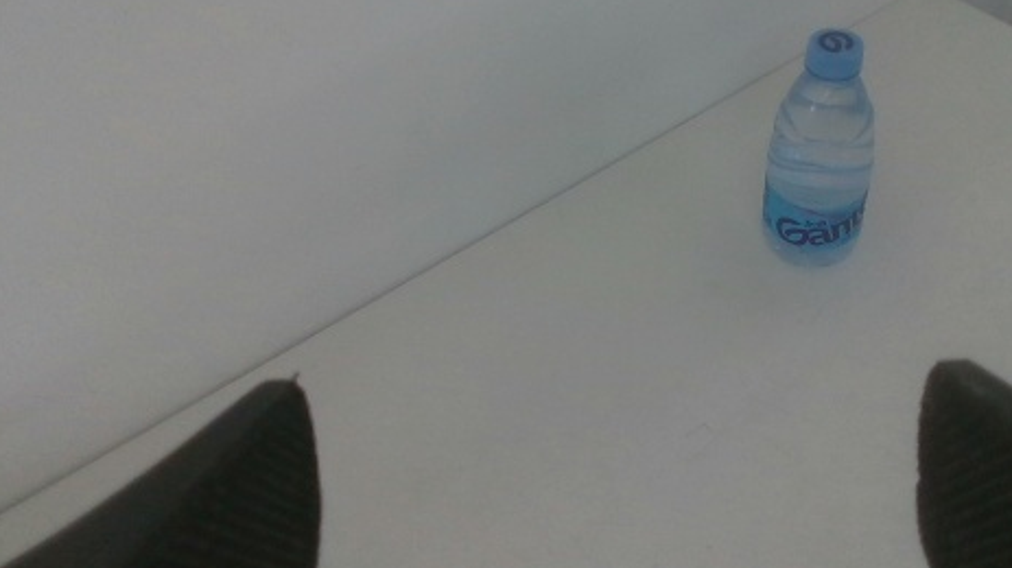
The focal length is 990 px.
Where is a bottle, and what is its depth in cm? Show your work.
Location: (825, 123)
Edge pixels: (771, 142), (871, 152)
Size in pixels = sqrt((871 - 771)^2 + (152 - 142)^2) = 100 px
Physical size ≈ 5.9 cm
Depth = focal length * physical size / size in pixels = 990 * 5.9 / 100 = 58.4 cm
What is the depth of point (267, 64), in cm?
53.0
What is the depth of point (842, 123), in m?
0.58
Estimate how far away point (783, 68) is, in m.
0.84
